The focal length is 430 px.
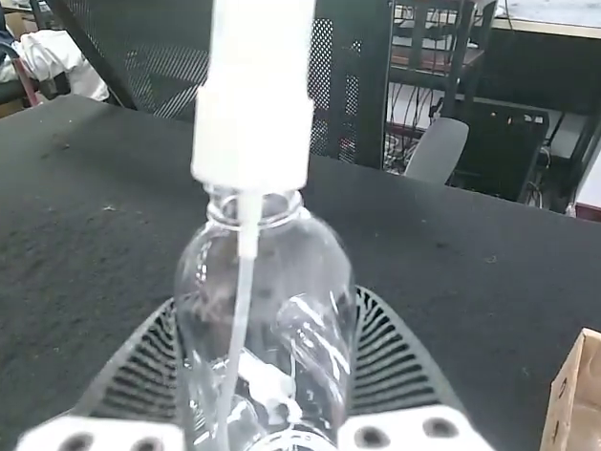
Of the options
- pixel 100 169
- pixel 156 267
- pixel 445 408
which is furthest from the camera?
pixel 100 169

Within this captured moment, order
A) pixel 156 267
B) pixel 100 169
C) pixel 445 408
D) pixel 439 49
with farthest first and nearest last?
pixel 439 49, pixel 100 169, pixel 156 267, pixel 445 408

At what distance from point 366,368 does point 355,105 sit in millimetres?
485

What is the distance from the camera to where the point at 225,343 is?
105 millimetres

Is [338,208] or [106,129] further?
[106,129]

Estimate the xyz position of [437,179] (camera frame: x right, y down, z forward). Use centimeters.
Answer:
(21.2, -7.2, 67.9)

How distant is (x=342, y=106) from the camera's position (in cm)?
55.3

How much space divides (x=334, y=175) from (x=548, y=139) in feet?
4.683

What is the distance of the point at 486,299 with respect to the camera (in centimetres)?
33.3

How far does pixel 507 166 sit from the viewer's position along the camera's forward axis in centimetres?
153.1

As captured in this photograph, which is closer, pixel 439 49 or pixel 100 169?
pixel 100 169

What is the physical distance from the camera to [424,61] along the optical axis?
1.240 m

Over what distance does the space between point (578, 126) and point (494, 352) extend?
1566mm

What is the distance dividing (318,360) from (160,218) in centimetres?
34.1

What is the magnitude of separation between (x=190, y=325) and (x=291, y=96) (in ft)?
0.197

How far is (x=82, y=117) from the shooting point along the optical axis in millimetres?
617

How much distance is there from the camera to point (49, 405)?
0.264m

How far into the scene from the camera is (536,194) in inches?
63.21

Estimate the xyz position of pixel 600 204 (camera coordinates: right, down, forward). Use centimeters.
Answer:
(106.9, -7.4, 156.7)

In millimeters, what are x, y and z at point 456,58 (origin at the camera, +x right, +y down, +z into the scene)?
(418, -448, 1173)

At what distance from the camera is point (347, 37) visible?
494mm

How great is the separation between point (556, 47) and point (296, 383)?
167.8 centimetres

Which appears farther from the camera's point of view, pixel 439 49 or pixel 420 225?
pixel 439 49
